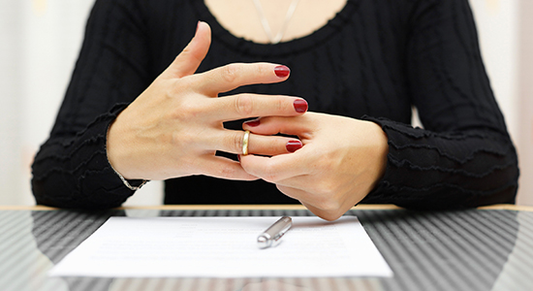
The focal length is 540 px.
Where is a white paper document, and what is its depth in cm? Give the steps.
Pixel: (225, 248)
Endpoints: (50, 272), (376, 248)
Size in the image = √((376 − 50)² + (272 − 248)²) = 327 px
Physical size ≈ 22.0 cm
Depth = focal length × physical size ÷ size in the image = 540 × 22.0 ÷ 327 = 36.3 cm
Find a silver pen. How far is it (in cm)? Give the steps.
Pixel: (274, 233)
Endpoints: (259, 246), (290, 218)
Size in the image = √((290 − 259)² + (246 − 218)²) = 42 px
Physical size ≈ 2.9 cm
Depth = focal length × physical size ÷ size in the image = 540 × 2.9 ÷ 42 = 37.3 cm
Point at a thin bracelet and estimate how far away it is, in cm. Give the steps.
Pixel: (118, 174)
Endpoints: (106, 133), (136, 190)
Size in the image = √((136 − 106)² + (190 − 133)²) = 64 px
Physical size ≈ 5.8 cm
Depth = focal length × physical size ÷ size in the image = 540 × 5.8 ÷ 64 = 48.9 cm
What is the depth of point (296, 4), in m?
0.665
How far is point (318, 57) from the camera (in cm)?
63.8
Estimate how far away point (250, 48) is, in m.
0.630
